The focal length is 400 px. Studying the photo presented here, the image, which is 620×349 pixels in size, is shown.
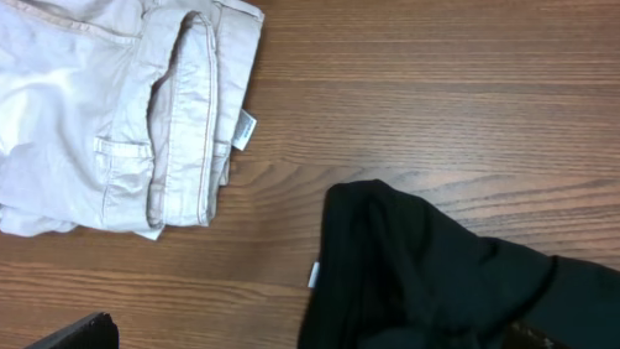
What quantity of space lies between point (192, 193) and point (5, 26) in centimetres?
21.6

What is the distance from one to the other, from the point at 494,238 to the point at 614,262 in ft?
0.382

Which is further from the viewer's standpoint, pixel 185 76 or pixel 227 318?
pixel 227 318

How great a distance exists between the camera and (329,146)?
16.36 inches

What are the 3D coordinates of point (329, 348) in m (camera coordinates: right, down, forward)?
(0.019, 0.169, 0.382)

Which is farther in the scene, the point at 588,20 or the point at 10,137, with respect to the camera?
the point at 588,20

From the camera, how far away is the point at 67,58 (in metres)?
0.379

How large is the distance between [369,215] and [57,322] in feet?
1.142

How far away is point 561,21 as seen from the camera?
0.411 meters

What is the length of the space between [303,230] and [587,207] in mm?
279

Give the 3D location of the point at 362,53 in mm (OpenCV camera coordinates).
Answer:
(55, -125, 425)

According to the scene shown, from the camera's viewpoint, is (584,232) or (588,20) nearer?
(584,232)

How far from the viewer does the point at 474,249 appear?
37.4cm

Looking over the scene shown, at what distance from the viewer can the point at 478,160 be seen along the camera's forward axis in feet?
1.314

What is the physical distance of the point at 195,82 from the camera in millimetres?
357

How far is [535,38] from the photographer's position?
1.350 ft

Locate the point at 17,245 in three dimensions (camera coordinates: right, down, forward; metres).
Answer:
(-0.319, 0.078, 0.431)

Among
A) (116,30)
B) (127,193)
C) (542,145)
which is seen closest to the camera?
(127,193)

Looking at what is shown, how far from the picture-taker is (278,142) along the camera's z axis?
421mm

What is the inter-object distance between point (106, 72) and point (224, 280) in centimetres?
22.5

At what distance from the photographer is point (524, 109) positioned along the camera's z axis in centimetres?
40.3

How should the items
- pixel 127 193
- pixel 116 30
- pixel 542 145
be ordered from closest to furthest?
1. pixel 127 193
2. pixel 116 30
3. pixel 542 145

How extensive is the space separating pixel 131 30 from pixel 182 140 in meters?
0.108
